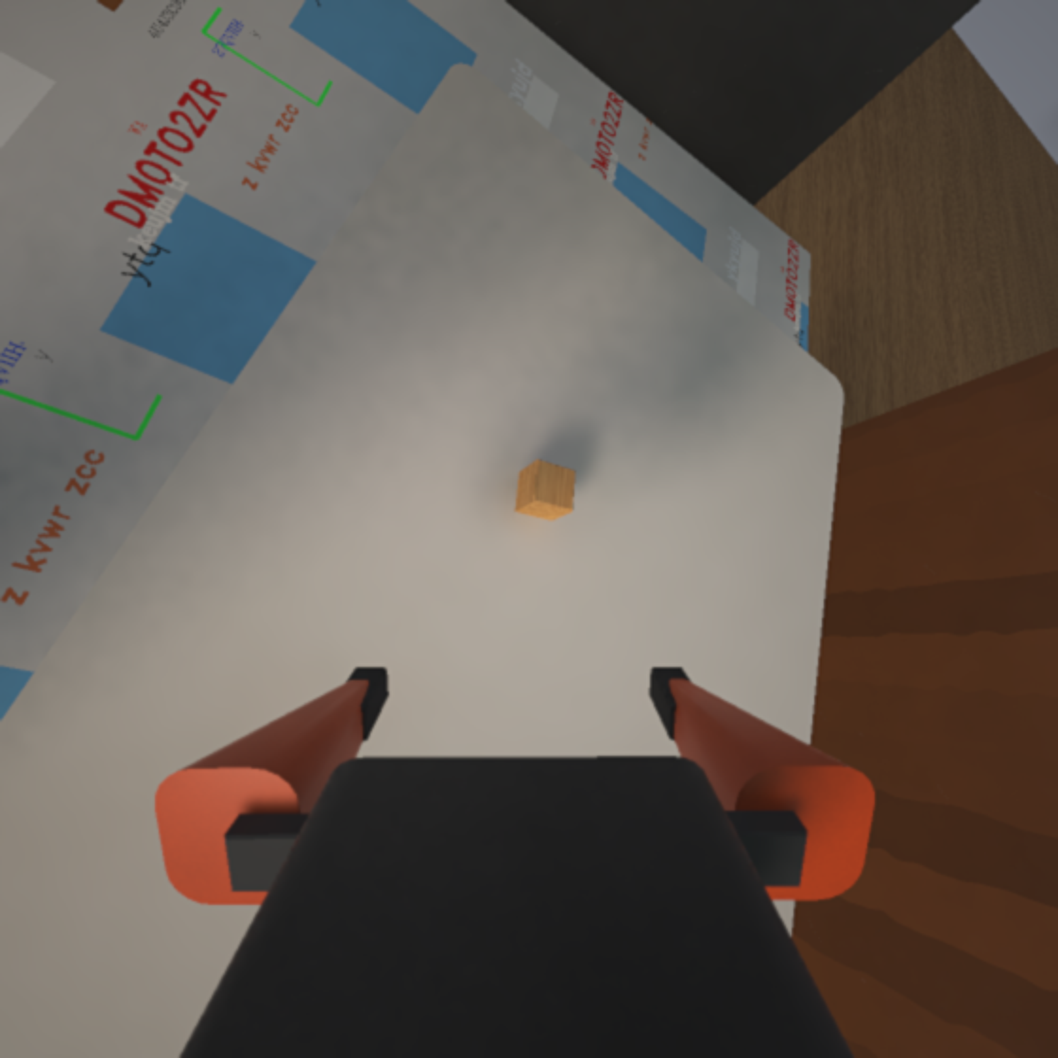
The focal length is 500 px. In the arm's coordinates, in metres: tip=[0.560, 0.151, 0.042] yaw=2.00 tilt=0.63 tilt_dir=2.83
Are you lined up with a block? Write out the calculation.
Block: at (545, 490)
Going straight down, the gripper lands at: (435, 671)
Error right in the picture ~ 0.046 m
Error up in the picture ~ 0.088 m
Picture right, in the arm's axes = (cos(yaw), sin(yaw)) = (cos(2.00), sin(2.00)) = (-0.416, 0.909)
Picture up, in the arm's axes = (-sin(yaw), cos(yaw)) = (-0.909, -0.416)
Move = error right * picture right + error up * picture up = 0.046 * (-0.416, 0.909) + 0.088 * (-0.909, -0.416) = (-0.099, 0.005) m
Goal = tip + move = (0.560, 0.151) + (-0.099, 0.005) = (0.461, 0.156) m
Distance to move = sqrt((-0.099)**2 + 0.005**2) = 0.099 m
Lined up (within 0.02 m)? 0.099 >= 0.02, so no
